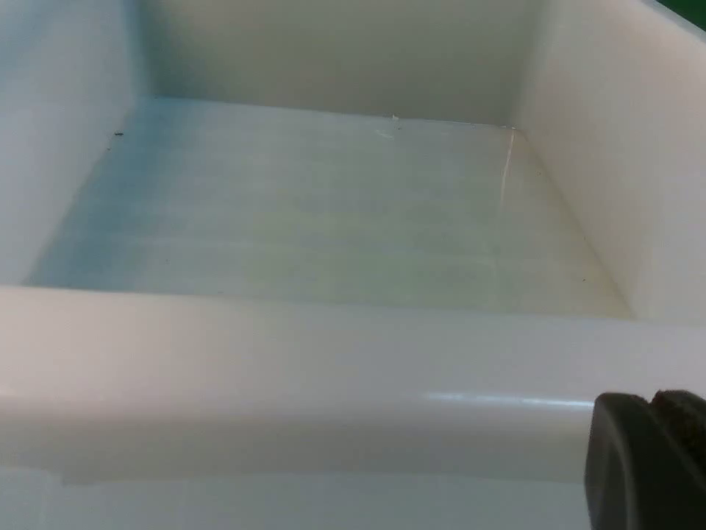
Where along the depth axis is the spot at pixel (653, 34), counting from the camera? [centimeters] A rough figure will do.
38 centimeters from the camera.
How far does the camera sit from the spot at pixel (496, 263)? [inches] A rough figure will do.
About 16 inches from the camera.
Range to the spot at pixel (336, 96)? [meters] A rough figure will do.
Roughly 0.57 meters from the viewpoint.
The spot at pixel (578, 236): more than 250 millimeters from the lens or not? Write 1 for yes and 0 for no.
1
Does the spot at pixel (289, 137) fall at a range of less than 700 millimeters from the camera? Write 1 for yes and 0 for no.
1
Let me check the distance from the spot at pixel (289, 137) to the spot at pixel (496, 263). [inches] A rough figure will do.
Approximately 8 inches.
